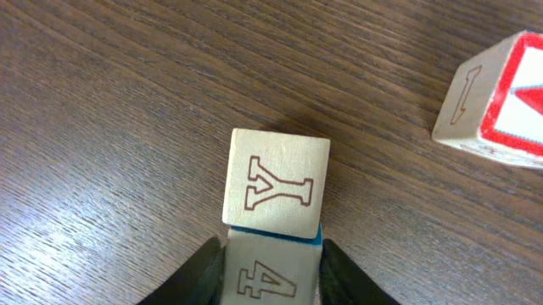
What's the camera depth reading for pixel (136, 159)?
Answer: 12.4 cm
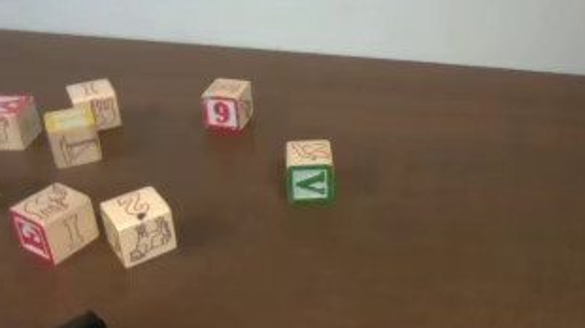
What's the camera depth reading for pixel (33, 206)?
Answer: 37.7 cm
